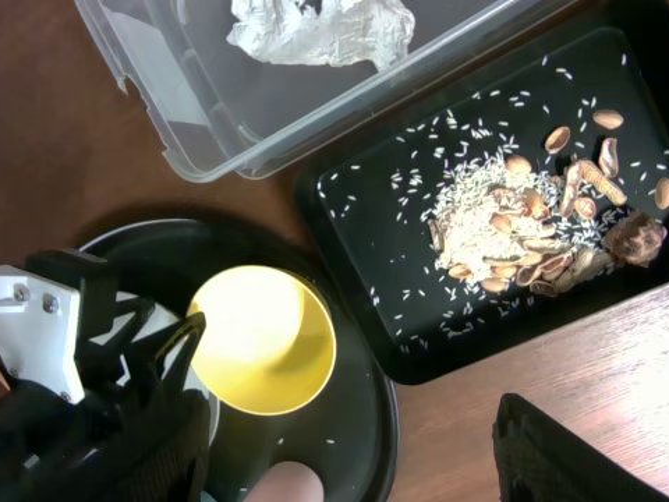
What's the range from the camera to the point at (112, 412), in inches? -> roughly 9.6 in
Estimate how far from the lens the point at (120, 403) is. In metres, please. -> roughly 0.245 m
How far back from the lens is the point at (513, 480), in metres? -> roughly 0.084 m
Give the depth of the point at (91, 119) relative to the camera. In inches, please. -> roughly 15.6 in
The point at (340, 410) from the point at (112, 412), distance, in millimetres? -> roughly 201 mm
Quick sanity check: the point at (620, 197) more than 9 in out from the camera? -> yes
